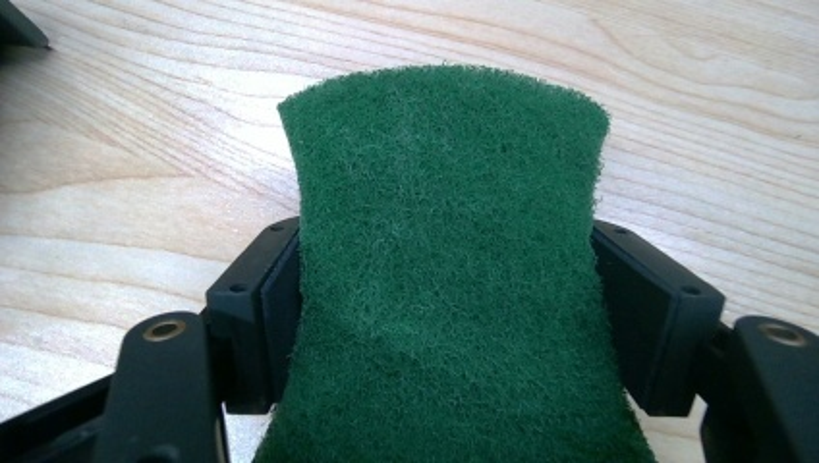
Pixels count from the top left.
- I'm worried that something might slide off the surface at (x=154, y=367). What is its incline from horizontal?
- Approx. 55°
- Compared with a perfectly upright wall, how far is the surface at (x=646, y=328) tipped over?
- Approx. 10°
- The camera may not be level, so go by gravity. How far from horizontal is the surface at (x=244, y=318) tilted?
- Approx. 34°
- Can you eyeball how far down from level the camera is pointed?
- Approx. 73°
